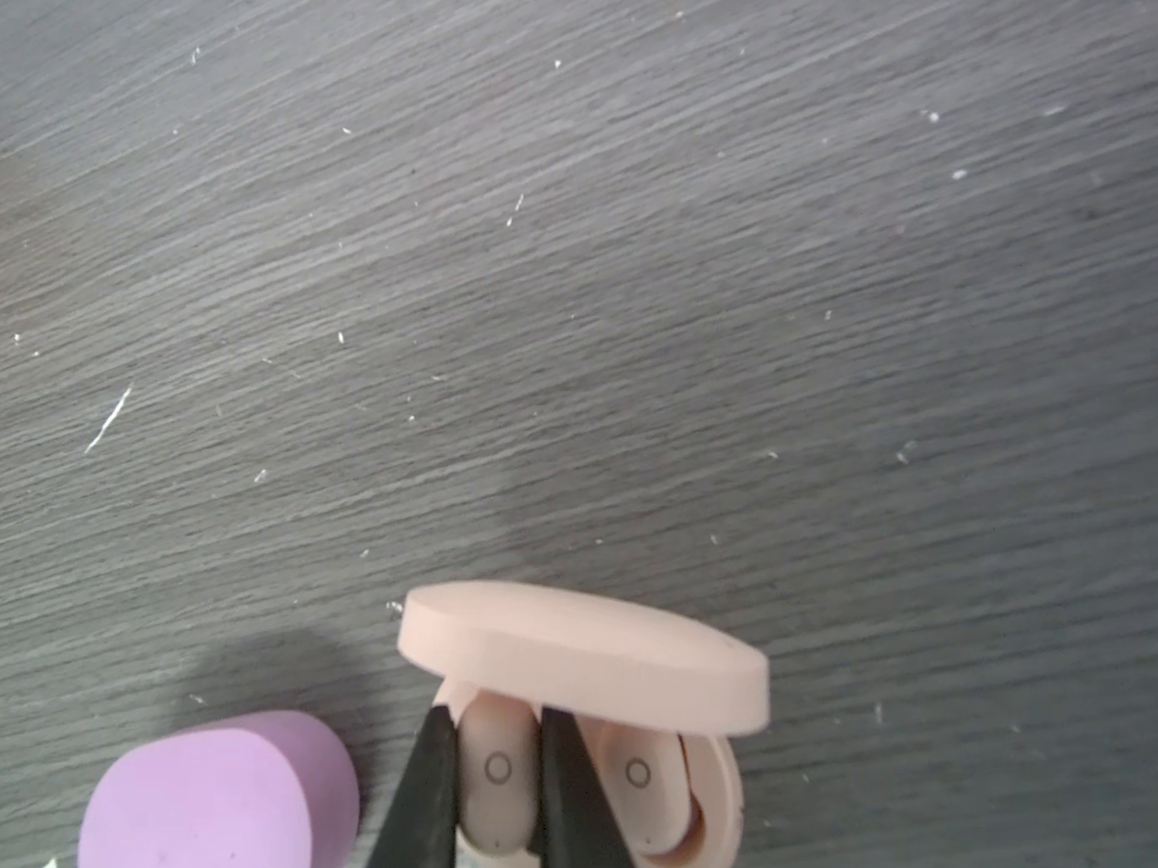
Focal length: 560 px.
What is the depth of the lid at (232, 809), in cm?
12.2
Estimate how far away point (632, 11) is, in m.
0.154
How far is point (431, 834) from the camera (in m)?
0.063
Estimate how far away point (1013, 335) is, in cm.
11.3
